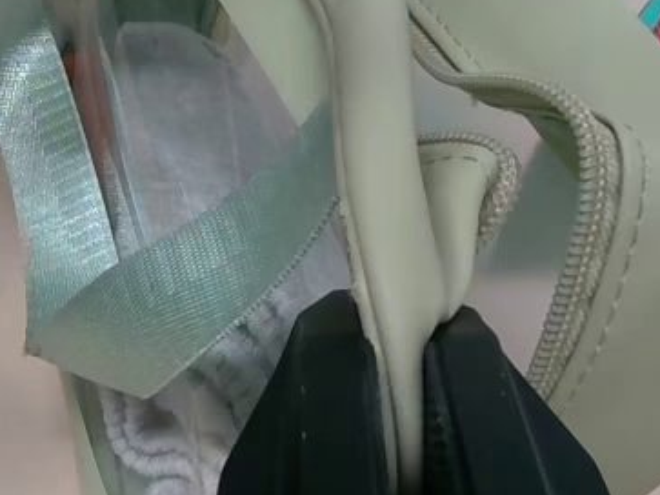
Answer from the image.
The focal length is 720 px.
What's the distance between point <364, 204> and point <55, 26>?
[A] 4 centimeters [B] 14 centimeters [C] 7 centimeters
[B] 14 centimeters
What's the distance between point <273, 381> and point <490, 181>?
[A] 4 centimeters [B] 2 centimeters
[A] 4 centimeters
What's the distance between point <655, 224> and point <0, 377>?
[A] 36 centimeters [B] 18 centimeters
[B] 18 centimeters
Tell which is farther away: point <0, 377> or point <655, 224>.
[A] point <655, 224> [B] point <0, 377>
[B] point <0, 377>
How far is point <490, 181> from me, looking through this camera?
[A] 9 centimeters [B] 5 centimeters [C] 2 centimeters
[A] 9 centimeters
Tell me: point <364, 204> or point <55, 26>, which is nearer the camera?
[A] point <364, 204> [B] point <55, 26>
[A] point <364, 204>
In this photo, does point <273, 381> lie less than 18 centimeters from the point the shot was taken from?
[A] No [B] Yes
[B] Yes
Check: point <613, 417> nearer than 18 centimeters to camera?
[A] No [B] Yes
[B] Yes
